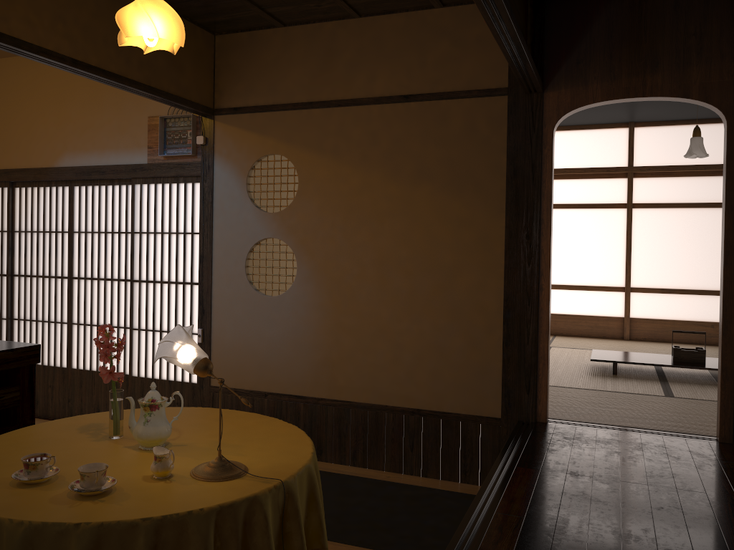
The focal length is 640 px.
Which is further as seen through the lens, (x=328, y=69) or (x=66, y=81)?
(x=66, y=81)

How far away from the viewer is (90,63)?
359 centimetres

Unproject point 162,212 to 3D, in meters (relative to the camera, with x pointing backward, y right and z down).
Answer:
(-4.89, -1.57, -0.34)

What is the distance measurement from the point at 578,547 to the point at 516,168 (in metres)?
2.29

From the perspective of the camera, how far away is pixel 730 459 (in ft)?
10.6

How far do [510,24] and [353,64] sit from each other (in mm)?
1777

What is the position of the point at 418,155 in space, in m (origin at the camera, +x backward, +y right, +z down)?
(-4.13, 0.33, -0.66)

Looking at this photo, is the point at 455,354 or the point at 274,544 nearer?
the point at 274,544

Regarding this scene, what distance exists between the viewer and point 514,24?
2716mm

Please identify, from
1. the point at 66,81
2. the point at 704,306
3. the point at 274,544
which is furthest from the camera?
the point at 704,306

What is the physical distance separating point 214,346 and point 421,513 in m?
2.00

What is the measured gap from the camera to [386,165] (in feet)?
13.8

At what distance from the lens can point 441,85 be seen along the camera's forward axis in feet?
13.4

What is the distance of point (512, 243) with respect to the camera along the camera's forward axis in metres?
3.91

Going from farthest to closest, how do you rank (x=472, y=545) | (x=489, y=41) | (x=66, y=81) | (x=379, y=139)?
(x=66, y=81)
(x=379, y=139)
(x=489, y=41)
(x=472, y=545)

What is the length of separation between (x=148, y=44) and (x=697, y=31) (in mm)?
2939

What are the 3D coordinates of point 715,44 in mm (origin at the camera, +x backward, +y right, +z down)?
(-3514, 1925, -1177)

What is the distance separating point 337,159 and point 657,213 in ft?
29.0

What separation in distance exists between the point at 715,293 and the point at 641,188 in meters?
4.62

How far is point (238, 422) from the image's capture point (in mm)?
2837

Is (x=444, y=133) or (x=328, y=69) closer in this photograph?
(x=444, y=133)

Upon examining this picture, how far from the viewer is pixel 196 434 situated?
8.67 feet

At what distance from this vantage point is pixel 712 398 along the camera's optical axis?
15.0 ft
